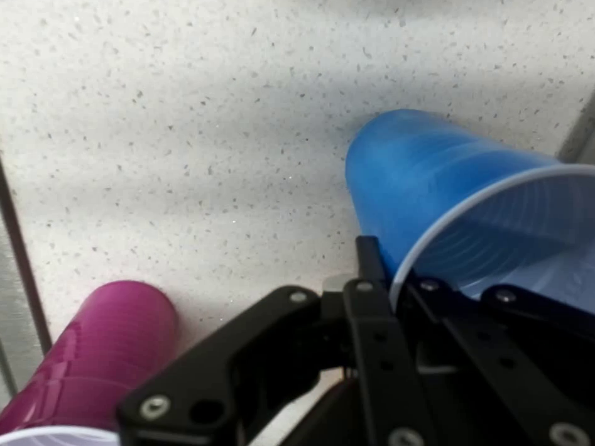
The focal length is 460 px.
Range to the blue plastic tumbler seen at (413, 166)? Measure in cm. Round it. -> 17
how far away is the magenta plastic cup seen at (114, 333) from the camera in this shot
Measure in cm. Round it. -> 23
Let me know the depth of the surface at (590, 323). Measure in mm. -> 111
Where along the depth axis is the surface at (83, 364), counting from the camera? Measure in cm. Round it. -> 20
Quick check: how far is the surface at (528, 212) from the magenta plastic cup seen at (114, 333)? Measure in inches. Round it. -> 8
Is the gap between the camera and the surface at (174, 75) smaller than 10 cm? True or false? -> false
